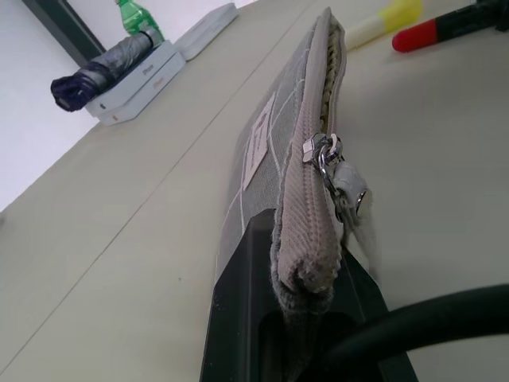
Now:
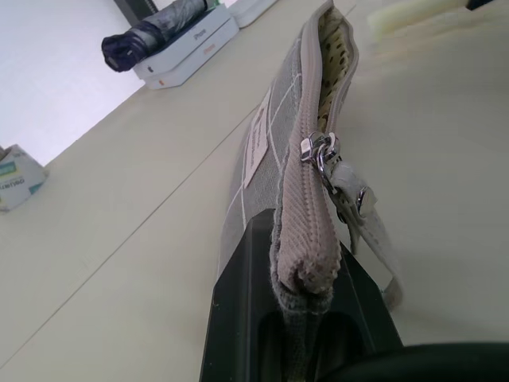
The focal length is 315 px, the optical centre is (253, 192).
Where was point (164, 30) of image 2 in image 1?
[112, 69]
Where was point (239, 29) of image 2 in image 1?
[186, 61]
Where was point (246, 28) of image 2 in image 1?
[193, 60]
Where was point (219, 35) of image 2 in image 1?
[167, 69]
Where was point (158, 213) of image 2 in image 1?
[121, 239]
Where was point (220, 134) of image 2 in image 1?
[175, 158]
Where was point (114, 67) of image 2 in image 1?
[66, 107]
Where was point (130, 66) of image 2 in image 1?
[81, 105]
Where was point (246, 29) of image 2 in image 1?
[192, 62]
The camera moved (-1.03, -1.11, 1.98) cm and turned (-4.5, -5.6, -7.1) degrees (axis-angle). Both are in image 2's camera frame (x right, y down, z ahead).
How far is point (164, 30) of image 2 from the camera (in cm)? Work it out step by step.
Match in image 1: (112, 69)
Lens distortion: small
Corrected for the turn = (112, 69) rotated by (4.5, 5.6, 7.1) degrees = (161, 30)
Disparity in x = 161 − 164 = -3 px, too small to triangulate
Estimated depth ≈ 50.3 cm
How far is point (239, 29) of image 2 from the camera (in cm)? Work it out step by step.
Match in image 1: (186, 61)
Lens distortion: small
Corrected for the turn = (186, 61) rotated by (4.5, 5.6, 7.1) degrees = (234, 27)
Disparity in x = 234 − 239 = -5 px, too small to triangulate
Estimated depth ≈ 57.5 cm
